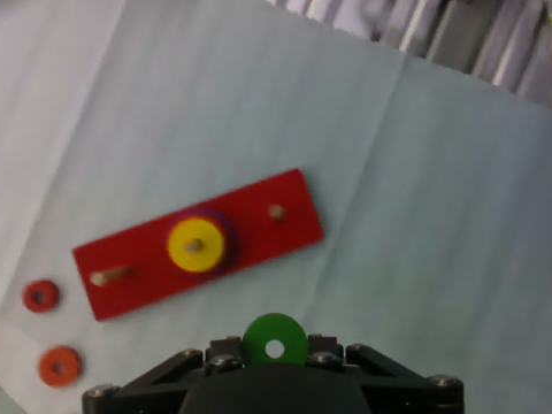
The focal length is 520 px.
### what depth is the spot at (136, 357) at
It's roughly 33.2 centimeters from the lens.

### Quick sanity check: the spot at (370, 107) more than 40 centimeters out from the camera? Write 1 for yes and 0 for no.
0

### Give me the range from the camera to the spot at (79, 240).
Estimated at 33.6 centimeters.

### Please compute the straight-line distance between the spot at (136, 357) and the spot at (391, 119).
22.4 centimeters

